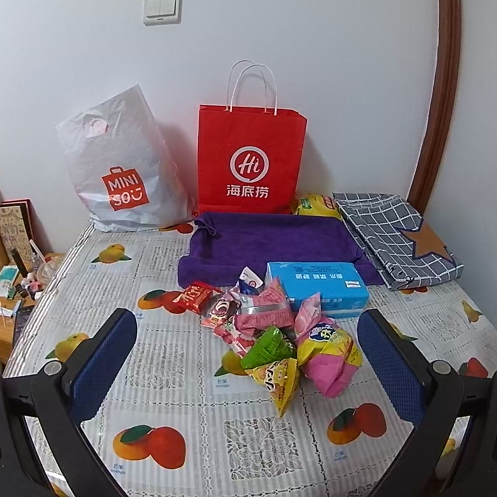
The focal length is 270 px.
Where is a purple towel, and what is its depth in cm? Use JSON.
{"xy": [227, 243], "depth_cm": 56.3}
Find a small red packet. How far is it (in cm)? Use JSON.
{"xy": [193, 298], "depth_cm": 39.3}
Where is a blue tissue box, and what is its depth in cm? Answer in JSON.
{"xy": [344, 294], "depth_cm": 37.3}
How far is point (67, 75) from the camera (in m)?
0.466
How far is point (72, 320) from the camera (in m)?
0.341
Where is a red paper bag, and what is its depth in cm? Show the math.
Location: (248, 150)
Endpoints: (197, 138), (304, 138)
Size in the image = 304 - 197 = 107 px
Physical size ~ 22.6 cm
Depth = focal length * physical size / size in the image = 270 * 22.6 / 107 = 57.0 cm
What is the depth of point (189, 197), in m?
0.638
